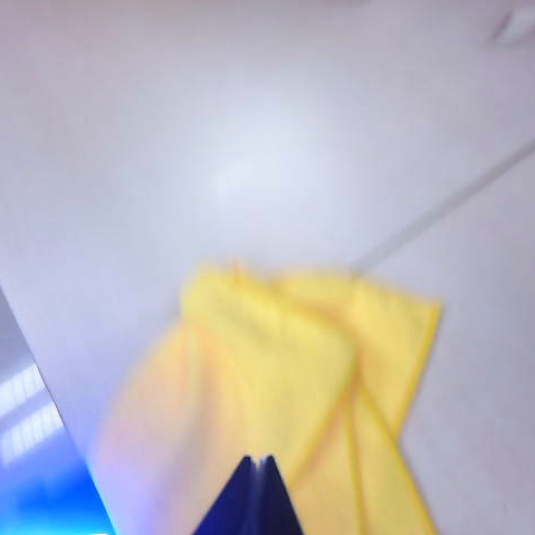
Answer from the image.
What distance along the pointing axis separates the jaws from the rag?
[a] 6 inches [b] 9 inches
a
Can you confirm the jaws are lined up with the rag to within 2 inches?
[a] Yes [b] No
b
